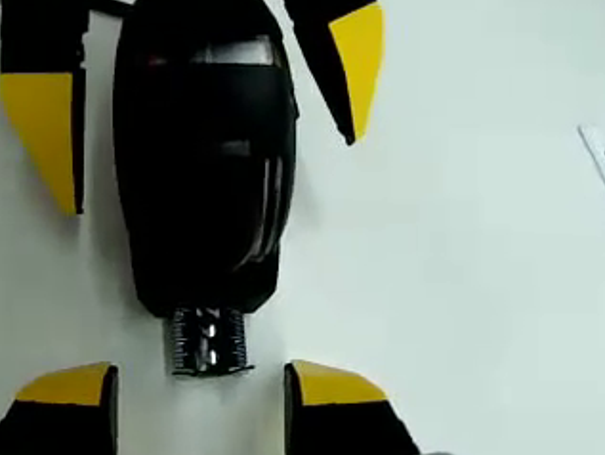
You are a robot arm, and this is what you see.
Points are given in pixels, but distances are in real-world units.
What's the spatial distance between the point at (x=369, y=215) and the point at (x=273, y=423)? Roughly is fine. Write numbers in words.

nine centimetres

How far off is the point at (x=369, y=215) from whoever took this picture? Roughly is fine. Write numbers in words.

seventeen centimetres

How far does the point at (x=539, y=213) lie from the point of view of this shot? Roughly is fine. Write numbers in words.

twenty centimetres

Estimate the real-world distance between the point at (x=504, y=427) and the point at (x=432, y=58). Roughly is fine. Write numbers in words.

twenty-one centimetres

